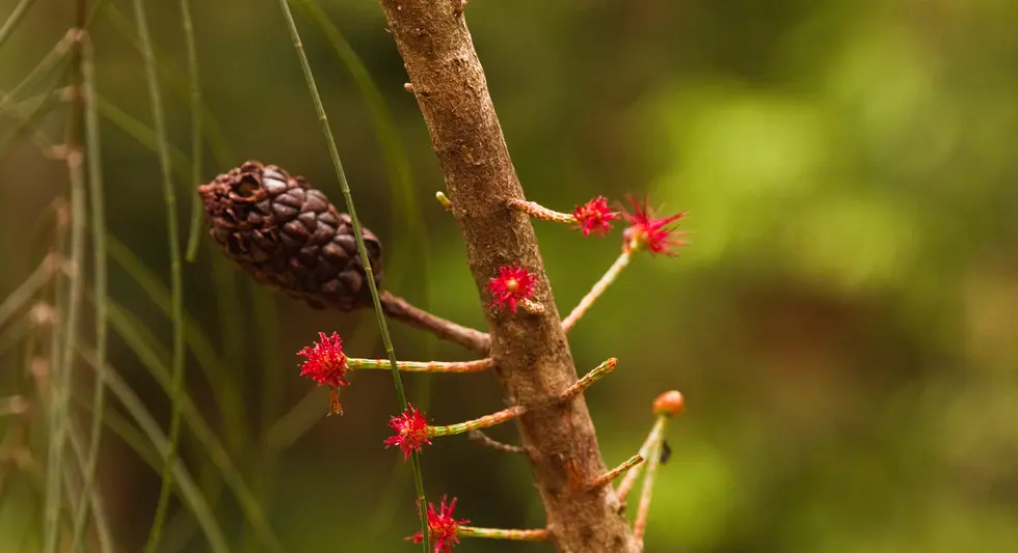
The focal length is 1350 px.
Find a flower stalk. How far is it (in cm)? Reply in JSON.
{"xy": [422, 365], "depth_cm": 14.9}
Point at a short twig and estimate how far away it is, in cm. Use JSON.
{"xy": [435, 324], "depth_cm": 16.4}
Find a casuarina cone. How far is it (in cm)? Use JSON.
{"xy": [290, 236], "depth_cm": 16.1}
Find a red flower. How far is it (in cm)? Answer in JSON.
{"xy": [326, 367], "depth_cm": 14.7}
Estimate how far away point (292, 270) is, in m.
0.162
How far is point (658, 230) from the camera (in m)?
0.166
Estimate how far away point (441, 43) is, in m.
0.148
